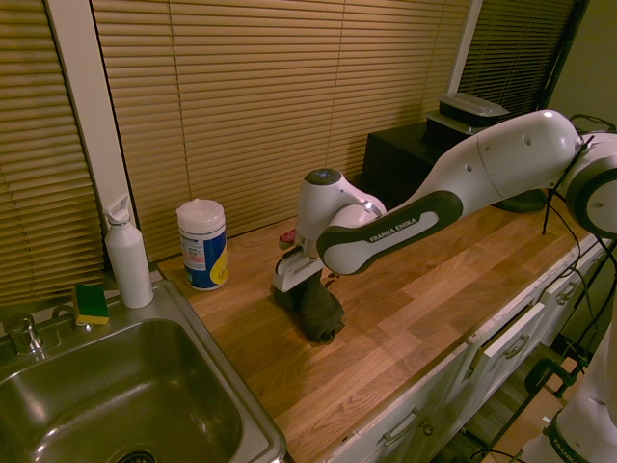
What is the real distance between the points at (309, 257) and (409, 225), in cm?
28.0
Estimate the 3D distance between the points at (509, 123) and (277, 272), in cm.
50.5
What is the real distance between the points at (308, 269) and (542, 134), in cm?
50.6
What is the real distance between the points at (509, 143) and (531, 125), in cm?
3.4
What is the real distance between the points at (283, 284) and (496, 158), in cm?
46.8
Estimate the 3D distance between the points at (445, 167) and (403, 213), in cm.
9.4
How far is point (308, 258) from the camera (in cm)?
81.9
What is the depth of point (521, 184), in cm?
55.1
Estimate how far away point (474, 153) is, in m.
0.560
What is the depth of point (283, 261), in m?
0.790
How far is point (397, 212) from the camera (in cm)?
60.0
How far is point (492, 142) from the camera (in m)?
0.549
